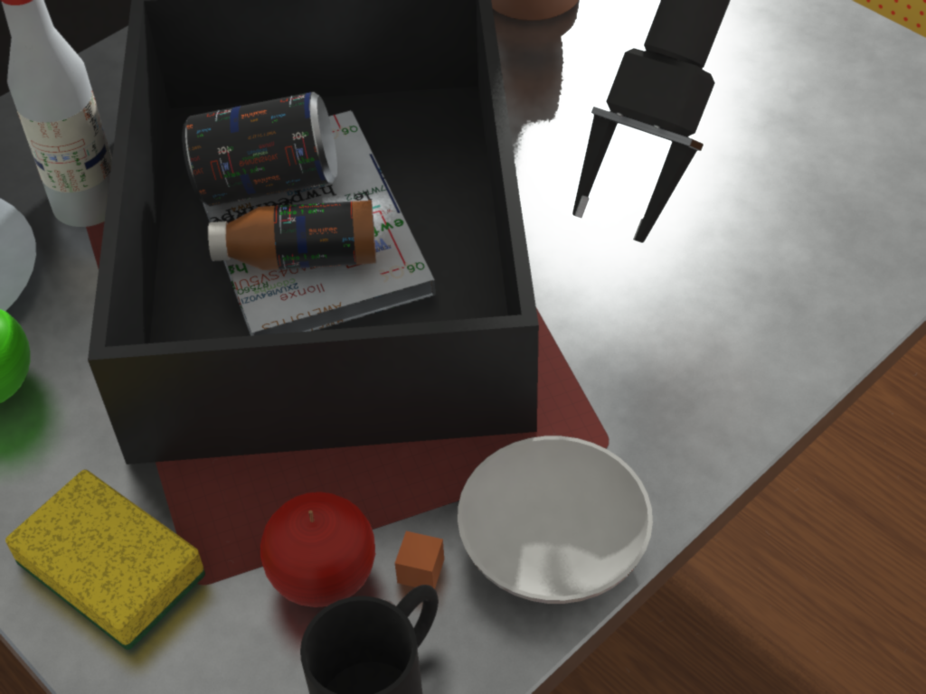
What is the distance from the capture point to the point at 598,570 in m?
0.95

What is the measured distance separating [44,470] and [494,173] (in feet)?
1.37

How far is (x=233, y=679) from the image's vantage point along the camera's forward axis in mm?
918

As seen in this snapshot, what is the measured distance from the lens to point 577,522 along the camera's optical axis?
98.1 cm

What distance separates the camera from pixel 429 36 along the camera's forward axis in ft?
4.06

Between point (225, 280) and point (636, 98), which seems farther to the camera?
point (225, 280)

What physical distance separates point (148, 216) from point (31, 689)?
731 millimetres

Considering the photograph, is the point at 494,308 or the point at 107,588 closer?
the point at 107,588

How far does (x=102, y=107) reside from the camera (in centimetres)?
128.5

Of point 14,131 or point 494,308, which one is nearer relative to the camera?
point 494,308

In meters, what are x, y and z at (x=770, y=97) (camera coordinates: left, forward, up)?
(-0.276, 1.267, 0.224)

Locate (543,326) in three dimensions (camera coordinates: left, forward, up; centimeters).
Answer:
(-6.2, 110.1, 1.6)

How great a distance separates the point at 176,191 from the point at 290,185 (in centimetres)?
13.1

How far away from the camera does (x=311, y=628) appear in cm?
84.6

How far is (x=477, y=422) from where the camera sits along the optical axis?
1022mm

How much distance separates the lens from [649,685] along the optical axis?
1.59 m

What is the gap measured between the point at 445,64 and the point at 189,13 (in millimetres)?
227
